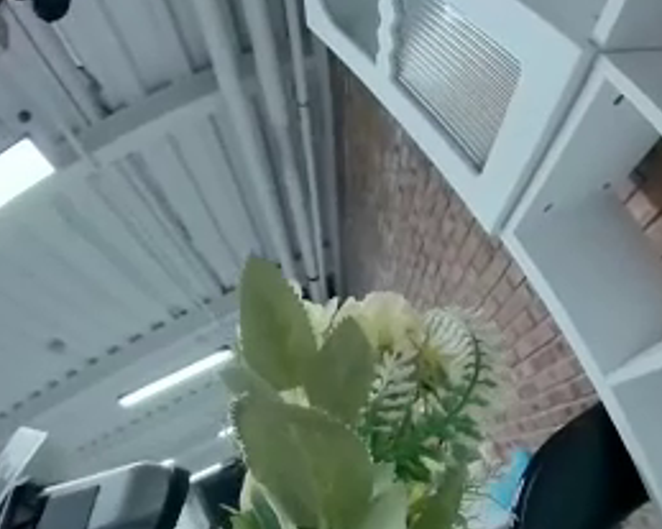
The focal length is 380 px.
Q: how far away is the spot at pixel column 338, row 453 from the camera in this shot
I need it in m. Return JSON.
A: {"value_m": 0.084}
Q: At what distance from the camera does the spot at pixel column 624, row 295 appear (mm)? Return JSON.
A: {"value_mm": 469}
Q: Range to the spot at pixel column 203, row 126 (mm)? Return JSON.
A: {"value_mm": 2040}
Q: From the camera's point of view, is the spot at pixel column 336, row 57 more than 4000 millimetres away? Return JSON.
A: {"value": false}
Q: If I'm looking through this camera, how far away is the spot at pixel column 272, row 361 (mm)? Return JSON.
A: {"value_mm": 99}
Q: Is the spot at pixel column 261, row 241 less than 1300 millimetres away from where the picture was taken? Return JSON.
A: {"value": false}
